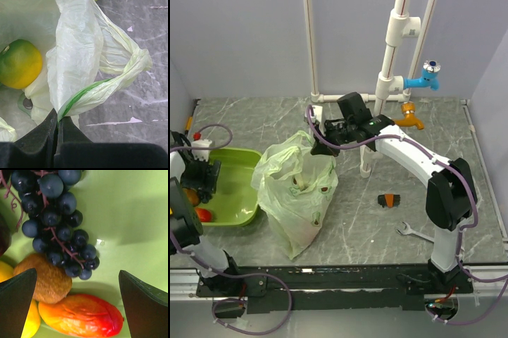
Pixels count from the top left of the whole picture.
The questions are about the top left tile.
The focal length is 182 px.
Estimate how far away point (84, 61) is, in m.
0.145
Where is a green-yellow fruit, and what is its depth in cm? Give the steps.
Position in the image: (18, 63)
Edge pixels: (1, 82), (36, 47)
Size in the image = sqrt((36 - 1)^2 + (82 - 47)^2) = 49 px
Physical size: about 7.1 cm
Depth = focal length * physical size / size in the image = 182 * 7.1 / 49 = 26.4 cm
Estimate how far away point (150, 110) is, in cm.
33.0
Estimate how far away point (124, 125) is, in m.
0.325
